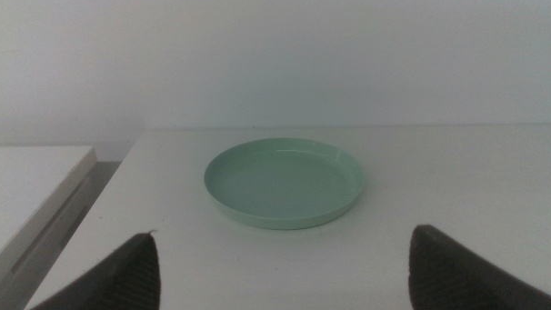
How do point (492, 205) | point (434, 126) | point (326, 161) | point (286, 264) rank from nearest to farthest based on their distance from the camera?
point (286, 264), point (492, 205), point (326, 161), point (434, 126)

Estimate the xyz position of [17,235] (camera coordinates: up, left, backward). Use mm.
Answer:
(-79, 251, -403)

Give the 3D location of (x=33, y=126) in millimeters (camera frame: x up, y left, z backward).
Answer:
(43, 373, -637)

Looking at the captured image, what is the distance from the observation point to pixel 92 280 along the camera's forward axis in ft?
0.289

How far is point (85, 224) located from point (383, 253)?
0.977 feet

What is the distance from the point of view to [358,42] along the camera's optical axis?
57.7cm

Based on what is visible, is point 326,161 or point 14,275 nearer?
point 14,275

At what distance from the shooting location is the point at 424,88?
0.610 metres

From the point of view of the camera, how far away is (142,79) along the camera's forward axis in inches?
23.67

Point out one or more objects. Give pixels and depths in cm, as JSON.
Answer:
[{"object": "mint bowl", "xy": [283, 182], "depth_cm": 48.2}]

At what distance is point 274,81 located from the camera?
23.74 inches

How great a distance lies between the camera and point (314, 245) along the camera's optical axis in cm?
38.8

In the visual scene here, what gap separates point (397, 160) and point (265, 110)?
8.29 inches

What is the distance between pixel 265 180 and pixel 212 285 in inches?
6.62

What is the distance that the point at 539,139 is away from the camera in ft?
1.890

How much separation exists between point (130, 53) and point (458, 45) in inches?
18.15

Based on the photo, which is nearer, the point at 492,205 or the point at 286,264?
the point at 286,264

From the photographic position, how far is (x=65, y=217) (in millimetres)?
492
